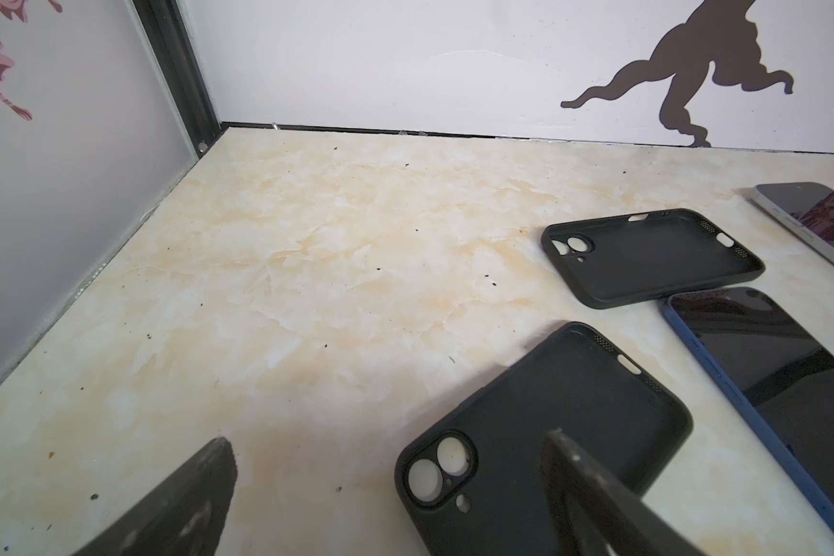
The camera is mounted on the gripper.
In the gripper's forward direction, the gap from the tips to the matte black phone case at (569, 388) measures 71 mm.
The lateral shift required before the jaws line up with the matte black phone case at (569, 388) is 104 mm to the right.
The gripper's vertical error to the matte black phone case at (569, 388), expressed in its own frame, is 46 mm down.
